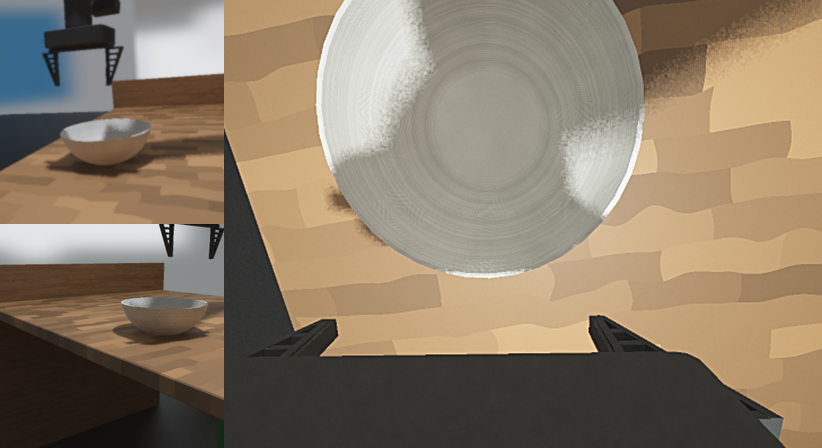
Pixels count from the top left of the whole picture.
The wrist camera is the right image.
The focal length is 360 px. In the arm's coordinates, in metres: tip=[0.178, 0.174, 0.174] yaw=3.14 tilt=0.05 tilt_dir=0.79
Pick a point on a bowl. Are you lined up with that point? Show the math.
Bowl: at (480, 104)
Spot straight below the gripper: (488, 241)
Gap right in the picture ≈ -0.005 m
Gap up in the picture ≈ 0.098 m
Picture right, in the arm's axes = (cos(yaw), sin(yaw)) = (cos(3.14), sin(3.14)) = (-1.000, 0.002)
Picture up, in the arm's axes = (-sin(yaw), cos(yaw)) = (-0.002, -1.000)
Move = gap right × picture right + gap up × picture up = -0.005 × (-1.000, 0.002) + 0.098 × (-0.002, -1.000) = (0.005, -0.098) m
Target = tip + move = (0.178, 0.174) + (0.005, -0.098) = (0.183, 0.076) m
Distance to move = √(0.005² + (-0.098)²) = 0.098 m
Lined up (within 0.02 m)? 0.098 ≥ 0.02, so no
